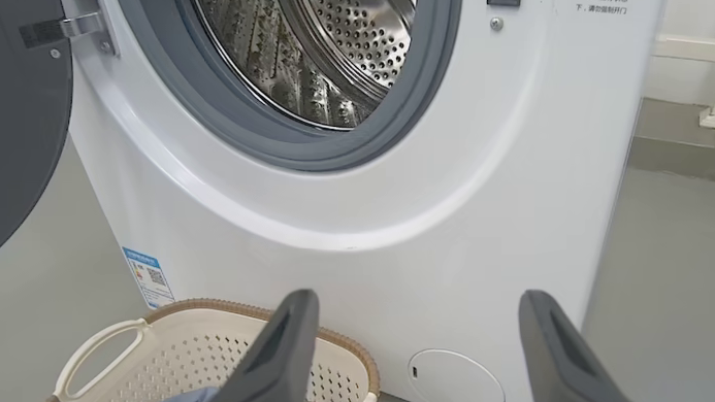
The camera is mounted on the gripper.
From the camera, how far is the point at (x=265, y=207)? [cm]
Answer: Roughly 53.4 centimeters from the viewpoint.
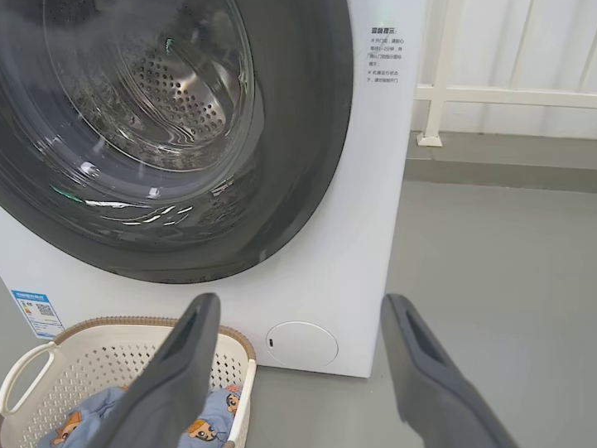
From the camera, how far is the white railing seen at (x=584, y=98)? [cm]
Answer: Roughly 110.1 centimeters from the viewpoint.
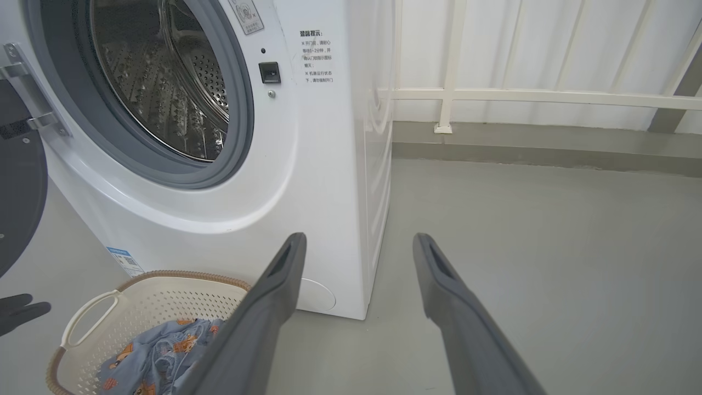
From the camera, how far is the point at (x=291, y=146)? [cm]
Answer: Roughly 33.6 centimeters from the viewpoint.
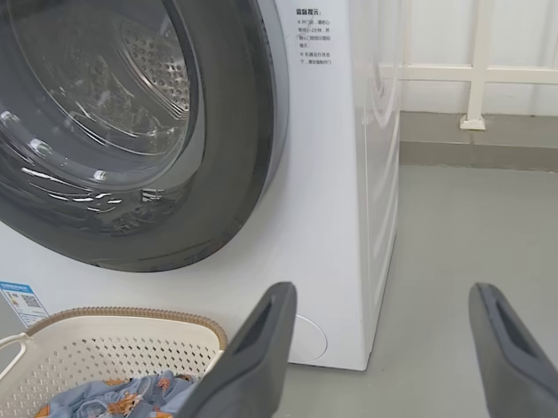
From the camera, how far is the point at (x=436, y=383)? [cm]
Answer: Roughly 58.9 centimeters from the viewpoint.
